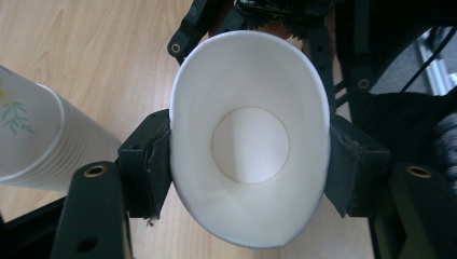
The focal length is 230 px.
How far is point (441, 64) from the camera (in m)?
0.948
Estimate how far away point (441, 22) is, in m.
0.290
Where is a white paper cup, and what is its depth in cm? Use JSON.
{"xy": [53, 140], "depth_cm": 15.5}
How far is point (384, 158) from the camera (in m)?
0.072
